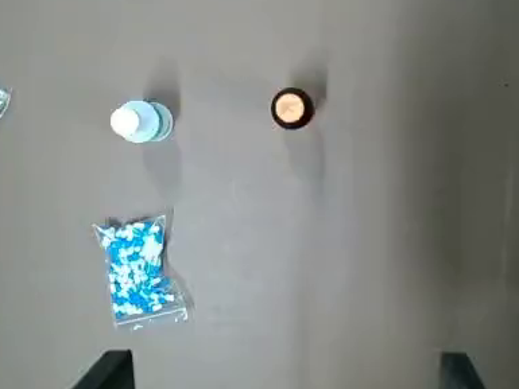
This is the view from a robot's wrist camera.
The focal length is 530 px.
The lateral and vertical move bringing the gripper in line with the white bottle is 18 centimeters left and 7 centimeters up.
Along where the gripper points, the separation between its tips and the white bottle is 40 centimeters.
